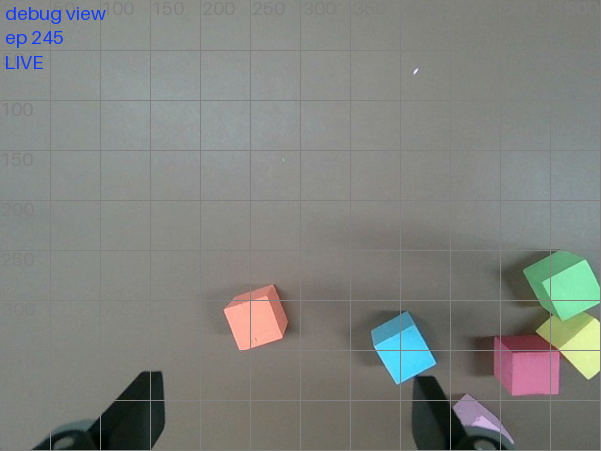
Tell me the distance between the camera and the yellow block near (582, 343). approximately 51.6 cm
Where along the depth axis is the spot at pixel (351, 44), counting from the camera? approximately 55.2 cm
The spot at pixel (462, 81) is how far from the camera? approximately 55.0 cm
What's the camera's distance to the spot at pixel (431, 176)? approximately 56.6 cm
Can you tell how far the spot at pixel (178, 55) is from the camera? approximately 56.6 cm
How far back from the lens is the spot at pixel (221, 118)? approximately 57.3 cm
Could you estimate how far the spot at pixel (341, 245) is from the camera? approximately 58.4 cm
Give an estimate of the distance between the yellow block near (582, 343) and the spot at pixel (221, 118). approximately 54.8 cm
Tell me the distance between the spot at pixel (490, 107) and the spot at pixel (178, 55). approximately 41.6 cm
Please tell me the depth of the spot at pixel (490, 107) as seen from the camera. approximately 55.1 cm
